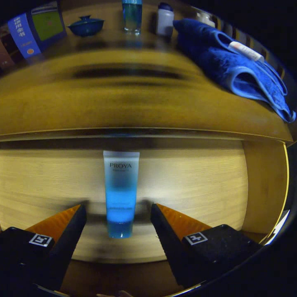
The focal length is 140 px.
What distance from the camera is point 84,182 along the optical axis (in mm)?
164

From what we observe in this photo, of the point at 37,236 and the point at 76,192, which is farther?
the point at 76,192

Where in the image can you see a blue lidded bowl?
(86, 25)

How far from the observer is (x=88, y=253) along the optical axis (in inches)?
5.12

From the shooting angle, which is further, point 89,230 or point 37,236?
point 89,230

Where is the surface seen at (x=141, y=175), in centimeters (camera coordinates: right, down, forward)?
(-0.8, 4.2, 18.0)

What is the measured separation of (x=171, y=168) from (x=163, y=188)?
36mm

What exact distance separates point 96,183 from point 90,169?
24 millimetres

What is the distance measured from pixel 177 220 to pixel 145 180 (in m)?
0.085

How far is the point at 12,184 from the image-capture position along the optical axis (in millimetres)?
130

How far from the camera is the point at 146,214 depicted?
0.168 metres

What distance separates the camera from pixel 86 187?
0.536ft

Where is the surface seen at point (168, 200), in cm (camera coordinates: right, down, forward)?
(3.2, 8.4, 18.0)

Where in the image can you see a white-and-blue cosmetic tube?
(120, 191)

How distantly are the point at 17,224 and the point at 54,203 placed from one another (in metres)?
0.109

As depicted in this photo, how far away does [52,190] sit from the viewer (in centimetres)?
14.9

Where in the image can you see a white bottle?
[165, 19]

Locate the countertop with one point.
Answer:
[98, 103]

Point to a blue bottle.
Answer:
[131,16]

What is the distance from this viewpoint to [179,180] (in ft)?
0.632

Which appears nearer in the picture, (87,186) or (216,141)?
(87,186)

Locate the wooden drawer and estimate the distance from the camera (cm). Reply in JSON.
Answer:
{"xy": [25, 185], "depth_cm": 13.8}

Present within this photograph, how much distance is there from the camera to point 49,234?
0.196 ft
